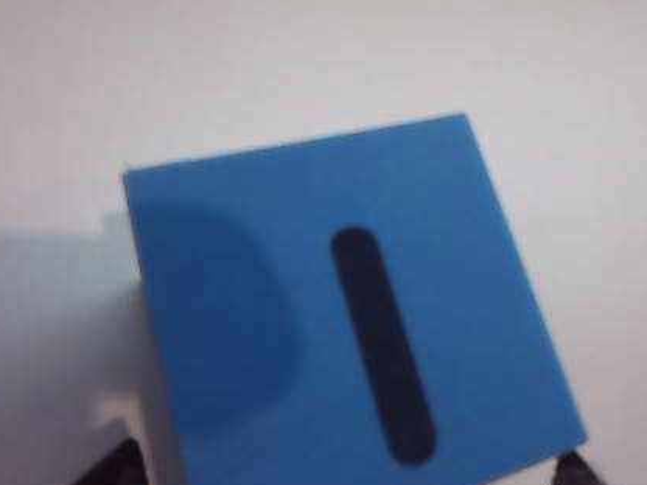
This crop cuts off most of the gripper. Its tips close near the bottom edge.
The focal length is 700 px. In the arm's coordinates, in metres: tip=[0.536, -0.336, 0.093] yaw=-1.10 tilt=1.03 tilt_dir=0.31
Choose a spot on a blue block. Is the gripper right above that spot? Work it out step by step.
Blue block: pixel (363, 372)
Spot straight below the gripper: (347, 469)
Gap right in the picture ≈ -0.001 m
Gap up in the picture ≈ 0.011 m
Picture right, in the arm's axes = (cos(yaw), sin(yaw)) = (cos(-1.10), sin(-1.10)) = (0.454, -0.891)
Picture up, in the arm's axes = (-sin(yaw), cos(yaw)) = (0.891, 0.454)
Move = gap right × picture right + gap up × picture up = -0.001 × (0.454, -0.891) + 0.011 × (0.891, 0.454) = (0.009, 0.006) m
Goal = tip + move = (0.536, -0.336) + (0.009, 0.006) = (0.545, -0.330) m
Distance to move = √(0.009² + 0.006²) = 0.011 m
Lined up (within 0.02 m)? 0.011 < 0.02, so yes
